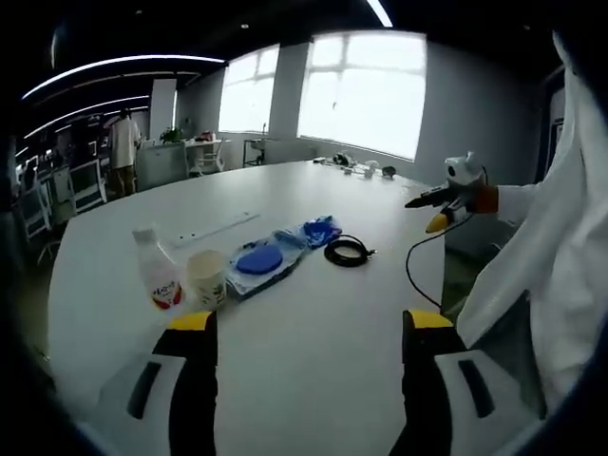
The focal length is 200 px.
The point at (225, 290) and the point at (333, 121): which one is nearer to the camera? The point at (225, 290).
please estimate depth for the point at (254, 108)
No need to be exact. 3.2 metres.
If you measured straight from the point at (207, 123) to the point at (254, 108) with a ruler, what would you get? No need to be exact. 1.8 metres.
